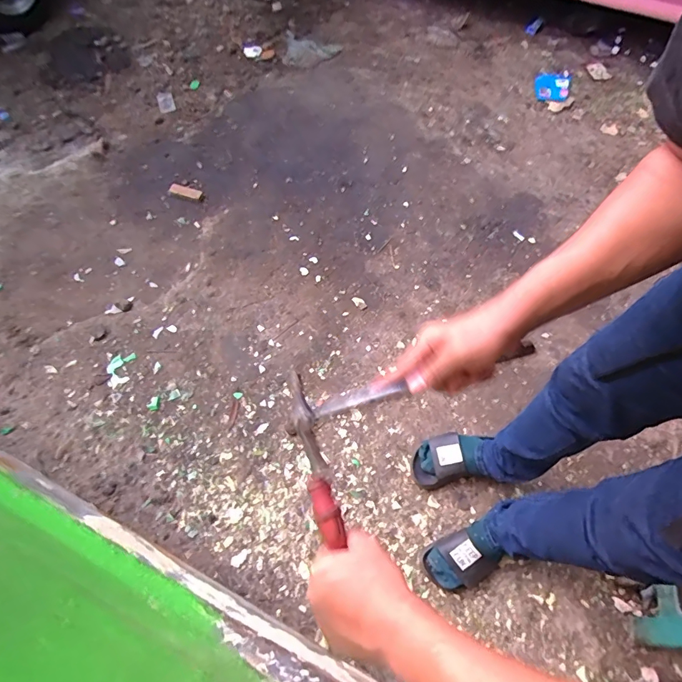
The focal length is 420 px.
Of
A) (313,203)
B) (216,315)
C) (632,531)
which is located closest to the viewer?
(632,531)

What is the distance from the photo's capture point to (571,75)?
1.618m

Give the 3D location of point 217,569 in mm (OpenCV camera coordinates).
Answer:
(-280, 516, 949)

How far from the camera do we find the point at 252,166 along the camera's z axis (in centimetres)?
144.2

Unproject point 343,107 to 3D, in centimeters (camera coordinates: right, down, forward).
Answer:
(0.8, -85.9, 154.6)

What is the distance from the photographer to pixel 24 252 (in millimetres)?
1287

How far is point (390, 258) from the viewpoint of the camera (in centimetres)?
131.1

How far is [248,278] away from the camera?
1305 millimetres

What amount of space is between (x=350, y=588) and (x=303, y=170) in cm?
135.7

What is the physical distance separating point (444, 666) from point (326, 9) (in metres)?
2.218

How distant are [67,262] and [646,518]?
4.990 feet

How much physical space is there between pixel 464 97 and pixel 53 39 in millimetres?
1713

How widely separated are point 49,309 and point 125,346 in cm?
26.6

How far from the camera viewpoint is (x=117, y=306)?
1.217 meters

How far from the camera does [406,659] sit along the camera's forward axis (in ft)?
0.987

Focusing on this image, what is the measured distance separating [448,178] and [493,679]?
4.667ft

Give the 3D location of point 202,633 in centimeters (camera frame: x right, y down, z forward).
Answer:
(-12.6, 26.6, 38.2)

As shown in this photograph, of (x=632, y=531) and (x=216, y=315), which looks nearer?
(x=632, y=531)

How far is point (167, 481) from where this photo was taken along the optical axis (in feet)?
3.379

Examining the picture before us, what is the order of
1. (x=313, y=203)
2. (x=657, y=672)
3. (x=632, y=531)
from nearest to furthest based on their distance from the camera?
(x=632, y=531)
(x=657, y=672)
(x=313, y=203)

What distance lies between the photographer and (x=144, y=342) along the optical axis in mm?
1174

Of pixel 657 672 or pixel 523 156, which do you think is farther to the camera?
pixel 523 156

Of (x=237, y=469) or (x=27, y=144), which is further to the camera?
(x=27, y=144)
